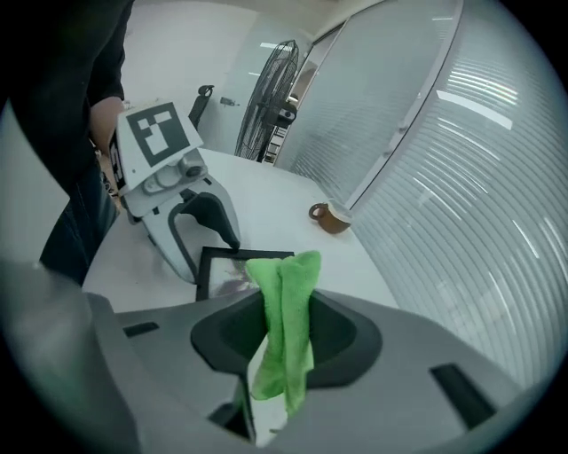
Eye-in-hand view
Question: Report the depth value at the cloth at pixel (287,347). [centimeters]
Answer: 7.1 cm.

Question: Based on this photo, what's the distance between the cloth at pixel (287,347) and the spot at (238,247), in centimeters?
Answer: 15.1 cm.

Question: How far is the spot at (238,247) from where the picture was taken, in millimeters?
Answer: 194 mm.

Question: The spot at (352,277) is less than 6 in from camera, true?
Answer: No.

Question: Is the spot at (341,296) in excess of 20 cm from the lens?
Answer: No.

